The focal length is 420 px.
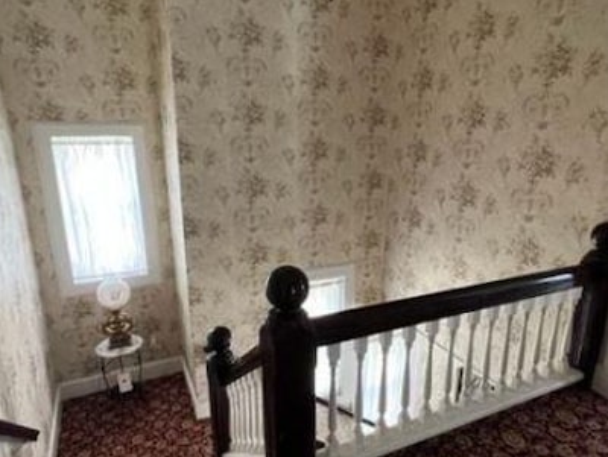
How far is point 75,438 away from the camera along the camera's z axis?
3030 millimetres

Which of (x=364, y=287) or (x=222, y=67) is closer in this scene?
(x=222, y=67)

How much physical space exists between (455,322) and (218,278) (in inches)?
73.9

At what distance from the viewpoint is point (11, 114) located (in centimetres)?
282

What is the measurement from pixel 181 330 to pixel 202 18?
2.46 meters

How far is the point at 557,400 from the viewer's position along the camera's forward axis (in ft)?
6.47

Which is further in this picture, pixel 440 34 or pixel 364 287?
pixel 364 287

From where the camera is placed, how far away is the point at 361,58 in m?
3.17

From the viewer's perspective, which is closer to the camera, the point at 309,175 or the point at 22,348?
the point at 22,348

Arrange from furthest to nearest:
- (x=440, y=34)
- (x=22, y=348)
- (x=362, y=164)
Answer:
(x=362, y=164) → (x=440, y=34) → (x=22, y=348)

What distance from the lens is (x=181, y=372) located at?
12.2ft

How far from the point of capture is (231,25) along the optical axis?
2700 mm

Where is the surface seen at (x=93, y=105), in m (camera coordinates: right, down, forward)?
(-1.53, -0.89, 3.02)

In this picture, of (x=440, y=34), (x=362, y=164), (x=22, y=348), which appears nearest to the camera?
(x=22, y=348)

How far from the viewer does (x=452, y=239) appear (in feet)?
9.56

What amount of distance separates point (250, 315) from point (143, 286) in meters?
0.98

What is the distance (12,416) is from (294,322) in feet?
5.49

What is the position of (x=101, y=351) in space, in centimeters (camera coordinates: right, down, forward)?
(-154, 93, 315)

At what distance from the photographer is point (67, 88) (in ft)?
9.61

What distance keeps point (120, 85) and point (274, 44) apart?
119 cm

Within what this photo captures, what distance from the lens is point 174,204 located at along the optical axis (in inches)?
123

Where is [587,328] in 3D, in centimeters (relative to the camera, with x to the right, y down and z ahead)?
(135, 48, 197)

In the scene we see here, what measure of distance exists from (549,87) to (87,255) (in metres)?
3.34
